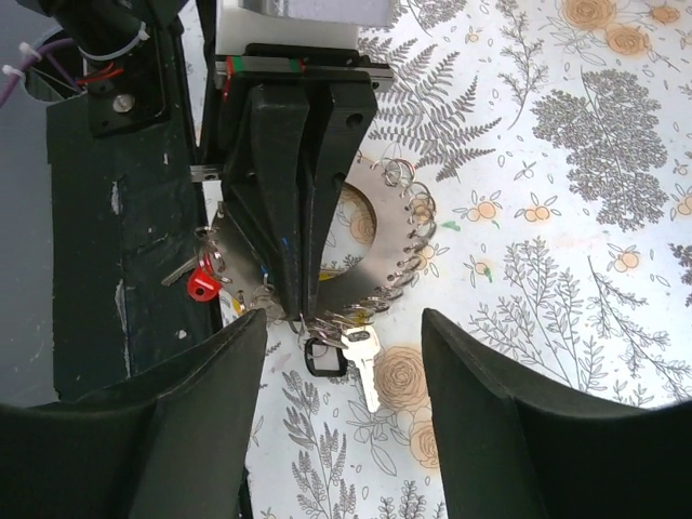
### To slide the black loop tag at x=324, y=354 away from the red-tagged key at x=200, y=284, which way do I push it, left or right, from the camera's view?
Right

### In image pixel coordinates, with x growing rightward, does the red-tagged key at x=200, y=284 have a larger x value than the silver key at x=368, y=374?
No

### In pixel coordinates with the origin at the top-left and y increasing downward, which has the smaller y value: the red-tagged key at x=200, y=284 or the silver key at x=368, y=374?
The red-tagged key

